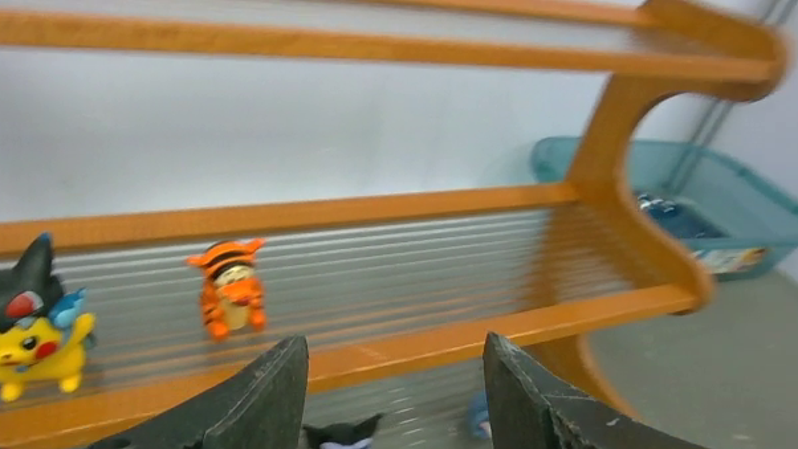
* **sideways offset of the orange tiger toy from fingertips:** left: 7.0 centimetres
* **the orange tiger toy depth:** 22.8 centimetres
